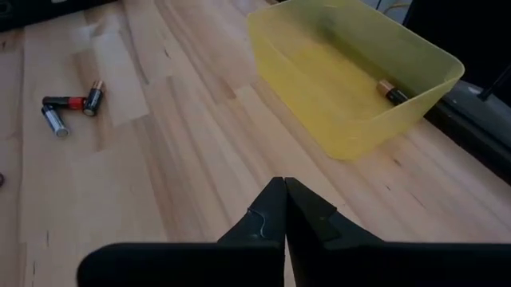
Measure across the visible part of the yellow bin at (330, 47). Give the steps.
Physical size ≈ 13.1 cm
Edges: (288, 106), (390, 20)
Size in the image = sqrt((390 - 288)^2 + (106 - 20)^2) = 133 px
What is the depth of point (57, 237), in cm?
21.5
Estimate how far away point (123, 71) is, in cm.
34.1
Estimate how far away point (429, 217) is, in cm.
20.8
